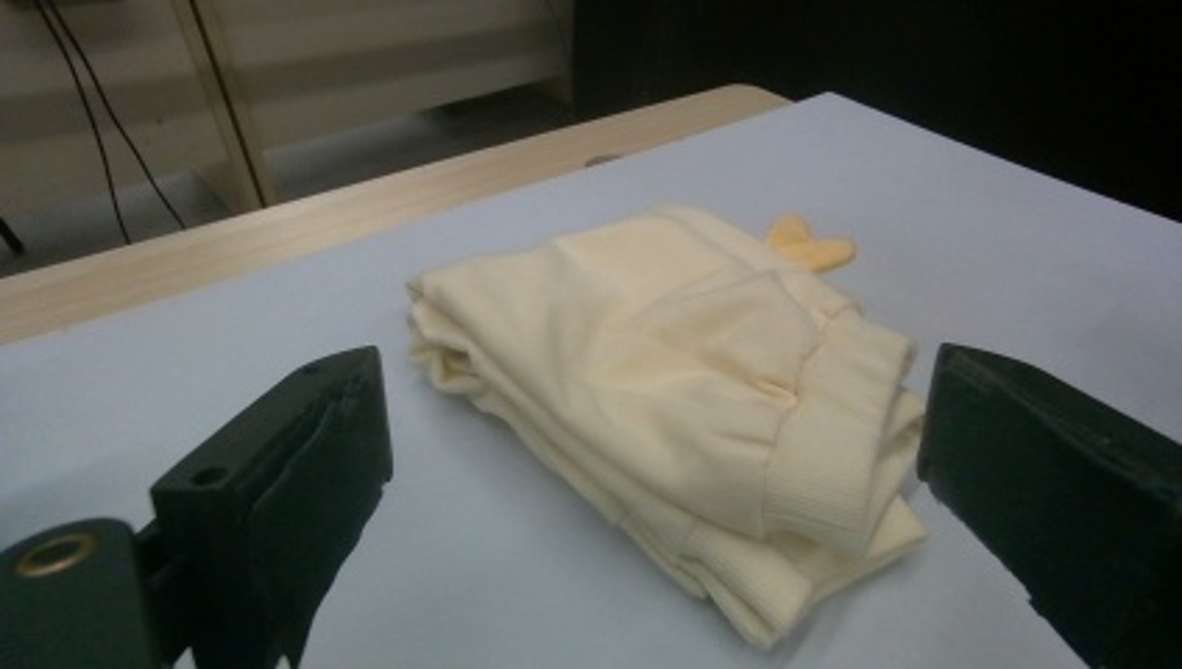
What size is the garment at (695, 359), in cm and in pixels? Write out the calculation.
True size ≈ 20.2 cm
Edge pixels: (549, 240), (919, 541)
Apparent size = √((919 − 549)² + (541 − 240)²) = 477 px
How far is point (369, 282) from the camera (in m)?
0.321
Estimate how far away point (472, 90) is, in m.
1.582
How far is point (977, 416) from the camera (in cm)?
8.0
